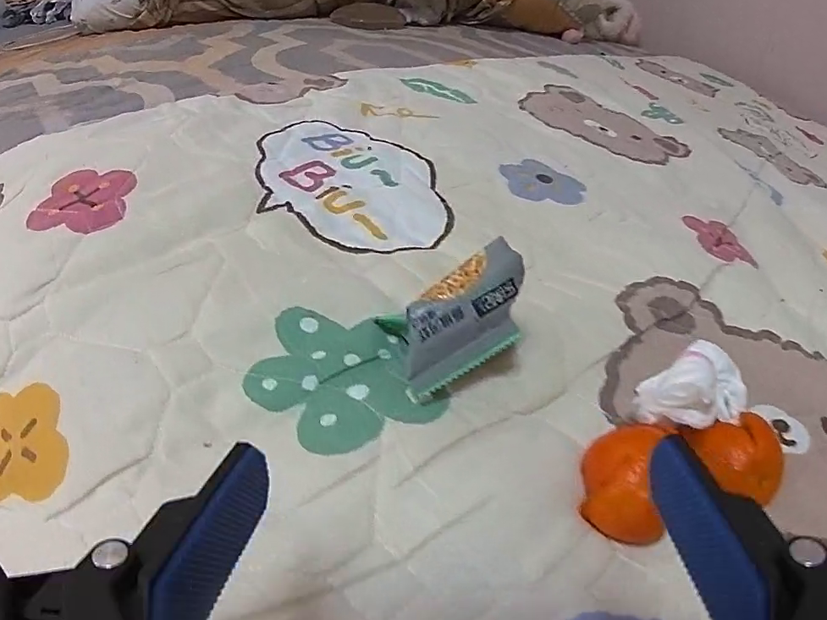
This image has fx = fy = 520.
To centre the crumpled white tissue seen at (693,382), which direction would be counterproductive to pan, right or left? Left
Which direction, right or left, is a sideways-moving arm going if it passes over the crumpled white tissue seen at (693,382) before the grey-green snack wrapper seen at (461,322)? Left
